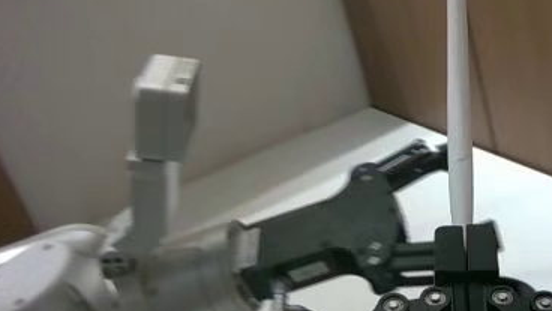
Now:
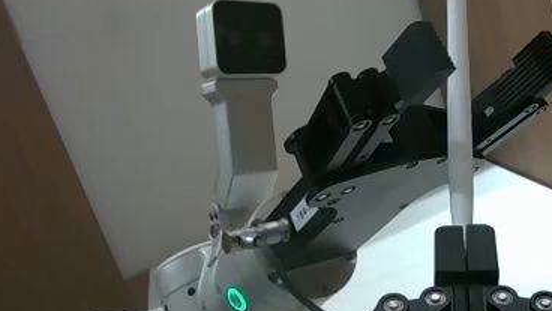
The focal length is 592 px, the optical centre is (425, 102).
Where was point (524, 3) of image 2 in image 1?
out of view
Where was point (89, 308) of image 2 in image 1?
hidden
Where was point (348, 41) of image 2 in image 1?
[268, 9]
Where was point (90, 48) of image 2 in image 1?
[2, 17]
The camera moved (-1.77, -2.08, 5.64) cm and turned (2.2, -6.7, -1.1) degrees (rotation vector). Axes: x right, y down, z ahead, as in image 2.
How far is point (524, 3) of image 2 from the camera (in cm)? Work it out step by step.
In image 1: out of view, so can't triangulate
Depth by eye: about 68.4 cm
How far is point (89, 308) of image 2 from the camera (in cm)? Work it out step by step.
In image 1: hidden, so can't triangulate
Depth by eye: about 83.5 cm
